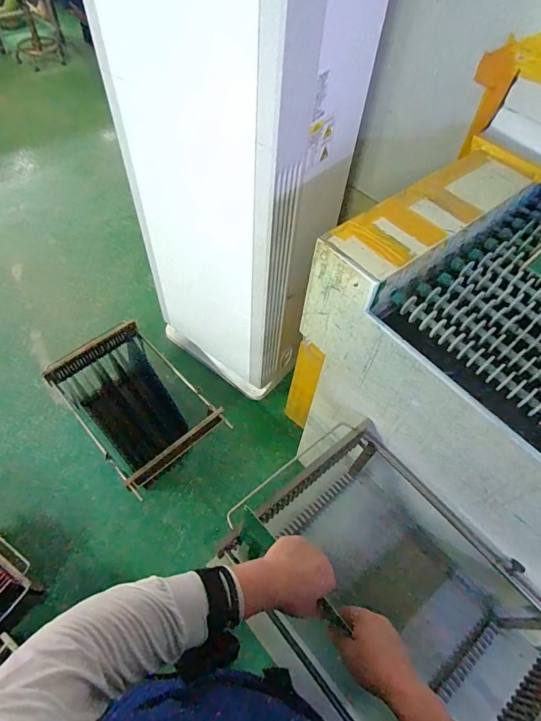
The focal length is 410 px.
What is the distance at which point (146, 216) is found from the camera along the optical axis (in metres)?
1.394

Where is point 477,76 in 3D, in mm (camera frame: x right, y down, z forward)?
(460, -631, 937)

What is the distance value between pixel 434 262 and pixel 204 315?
107.4 cm

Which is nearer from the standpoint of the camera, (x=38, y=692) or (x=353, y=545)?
(x=38, y=692)

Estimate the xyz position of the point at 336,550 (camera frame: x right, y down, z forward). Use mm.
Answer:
(166, 481, 1017)

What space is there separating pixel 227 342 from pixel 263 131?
0.999m

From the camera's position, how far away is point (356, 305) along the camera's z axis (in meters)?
0.744

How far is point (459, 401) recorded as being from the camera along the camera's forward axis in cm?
66.8

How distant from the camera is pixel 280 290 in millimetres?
1280

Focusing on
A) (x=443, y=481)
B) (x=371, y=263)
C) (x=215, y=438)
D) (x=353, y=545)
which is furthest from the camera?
(x=215, y=438)

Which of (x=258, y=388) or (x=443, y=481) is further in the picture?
(x=258, y=388)

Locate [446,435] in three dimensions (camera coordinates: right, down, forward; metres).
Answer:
(0.318, 0.135, 0.738)

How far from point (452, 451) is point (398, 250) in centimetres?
37.8

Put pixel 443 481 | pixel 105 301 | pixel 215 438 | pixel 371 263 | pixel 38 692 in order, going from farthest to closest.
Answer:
pixel 105 301 > pixel 215 438 > pixel 443 481 > pixel 371 263 > pixel 38 692

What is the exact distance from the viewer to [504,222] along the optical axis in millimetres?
949

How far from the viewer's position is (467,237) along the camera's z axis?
0.882m

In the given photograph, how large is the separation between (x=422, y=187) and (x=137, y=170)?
869 mm

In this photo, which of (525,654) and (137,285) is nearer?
(525,654)

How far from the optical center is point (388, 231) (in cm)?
75.6

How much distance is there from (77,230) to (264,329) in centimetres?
158.6

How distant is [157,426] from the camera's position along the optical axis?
167.1 cm

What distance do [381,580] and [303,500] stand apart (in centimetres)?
26.6

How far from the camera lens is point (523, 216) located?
37.58 inches
